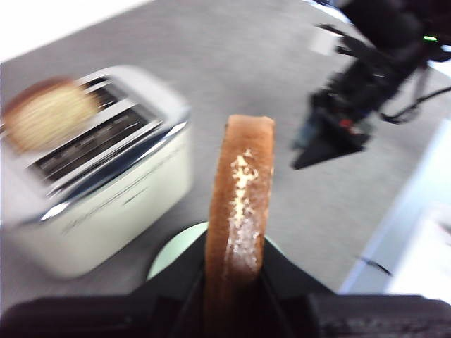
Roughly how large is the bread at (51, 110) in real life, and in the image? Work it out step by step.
Actual size ≈ 9.7 cm
Edges: (9, 140), (82, 88)
Apparent size = √((82 - 9)² + (140 - 88)²) = 90 px
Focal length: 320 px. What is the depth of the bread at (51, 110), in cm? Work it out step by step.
Depth = focal length × actual size / apparent size = 320 × 9.7 / 90 = 34.5 cm
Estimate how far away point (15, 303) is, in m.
0.424
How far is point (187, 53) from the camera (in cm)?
77.1
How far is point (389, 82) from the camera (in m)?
0.346
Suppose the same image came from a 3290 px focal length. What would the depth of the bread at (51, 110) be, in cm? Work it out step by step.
Depth = focal length × actual size / apparent size = 3290 × 9.7 / 90 = 354.6 cm
